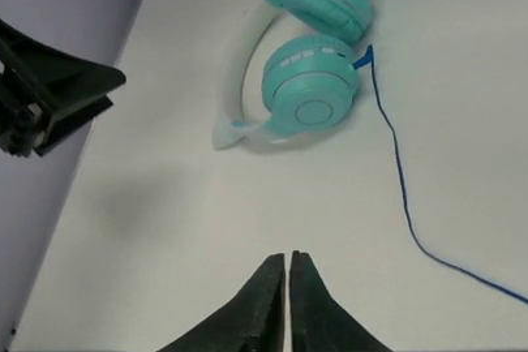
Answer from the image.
**How far must the end effector move forward until its tips are level with the headphones at (310, 85) (inches)? Tell me briefly.**
The approach depth from the fingertips to the headphones at (310, 85) is about 10.3 in.

**Side of the headphones at (310, 85) with respect to the end effector: left or right? Tell me briefly.**
In this image, the headphones at (310, 85) sits on the gripper's right.

